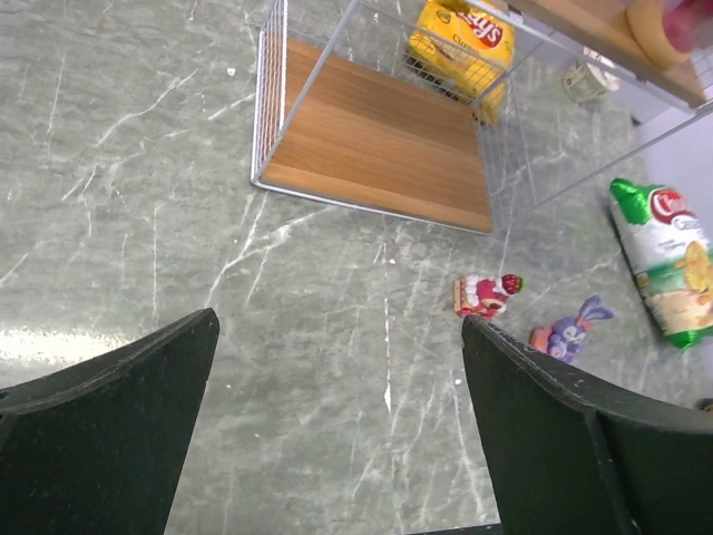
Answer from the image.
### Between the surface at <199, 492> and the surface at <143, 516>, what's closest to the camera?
the surface at <143, 516>

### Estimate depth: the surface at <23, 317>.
29.8 cm

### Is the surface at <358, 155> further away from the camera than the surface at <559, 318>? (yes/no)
no

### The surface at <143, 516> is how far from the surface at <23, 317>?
26.8 cm

